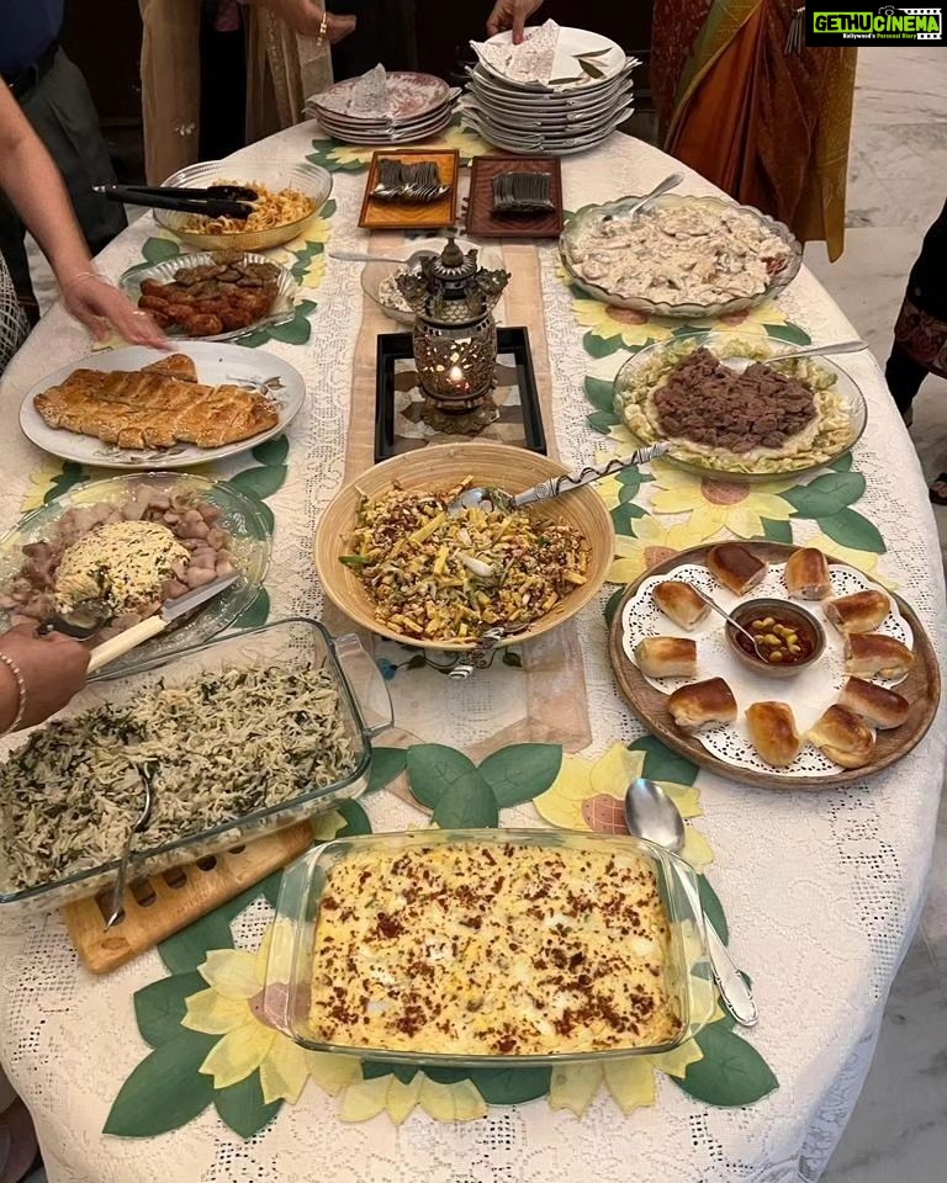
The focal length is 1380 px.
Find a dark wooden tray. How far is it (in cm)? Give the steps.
Location: (701, 756)
Edges: (612, 664), (932, 719)
Size in pixels = √((932 − 612)² + (719 − 664)²) = 325 px
Actual size ≈ 30.9 cm
Depth = focal length × actual size / size in pixels = 1380 × 30.9 / 325 = 131.2 cm
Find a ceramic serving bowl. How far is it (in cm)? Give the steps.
Location: (449, 476)
Edges: (316, 537), (609, 515)
Size in pixels = √((609 − 316)² + (537 − 515)²) = 294 px
Actual size ≈ 31.4 cm
Depth = focal length × actual size / size in pixels = 1380 × 31.4 / 294 = 147.4 cm
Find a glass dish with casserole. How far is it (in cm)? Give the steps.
Location: (486, 948)
Edges: (271, 948), (704, 951)
Size in pixels = √((704 − 271)² + (951 − 948)²) = 433 px
Actual size ≈ 35.5 cm
Depth = focal length × actual size / size in pixels = 1380 × 35.5 / 433 = 113.1 cm
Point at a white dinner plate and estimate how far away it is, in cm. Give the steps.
Location: (207, 371)
Edges: (25, 433), (301, 378)
Size in pixels = √((301 − 25)² + (433 − 378)²) = 281 px
Actual size ≈ 35.3 cm
Depth = focal length × actual size / size in pixels = 1380 × 35.3 / 281 = 173.4 cm
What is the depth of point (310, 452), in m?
1.678
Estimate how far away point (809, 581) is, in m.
1.395
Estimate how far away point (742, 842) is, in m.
1.237
